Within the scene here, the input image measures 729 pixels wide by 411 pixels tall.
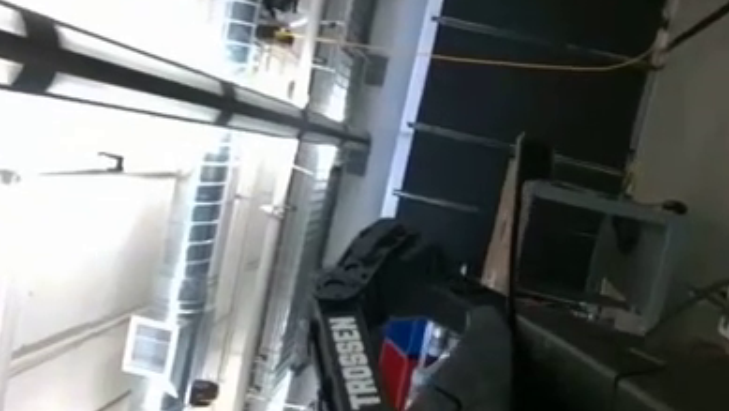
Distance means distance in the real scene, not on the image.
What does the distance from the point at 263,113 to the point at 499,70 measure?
1892mm

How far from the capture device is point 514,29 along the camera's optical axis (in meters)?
4.244

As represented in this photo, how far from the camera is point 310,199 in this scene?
4.802 meters

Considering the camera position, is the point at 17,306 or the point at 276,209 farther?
the point at 276,209

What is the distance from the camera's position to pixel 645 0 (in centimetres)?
398.8

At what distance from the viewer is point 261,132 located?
344.0 cm

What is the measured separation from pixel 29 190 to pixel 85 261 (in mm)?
653

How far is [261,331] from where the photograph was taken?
467.1 centimetres

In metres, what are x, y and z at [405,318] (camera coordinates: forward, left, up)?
(0.566, -0.041, -0.106)

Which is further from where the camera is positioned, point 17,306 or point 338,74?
point 338,74

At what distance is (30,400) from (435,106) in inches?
121.01

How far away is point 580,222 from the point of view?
2.751 m

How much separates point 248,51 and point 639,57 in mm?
2665

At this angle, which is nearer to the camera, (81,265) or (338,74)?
(81,265)

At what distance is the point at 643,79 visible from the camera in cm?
404.6

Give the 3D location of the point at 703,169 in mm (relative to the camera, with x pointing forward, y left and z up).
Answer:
(2861, -1738, 185)

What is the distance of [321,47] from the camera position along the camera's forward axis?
455.9 centimetres
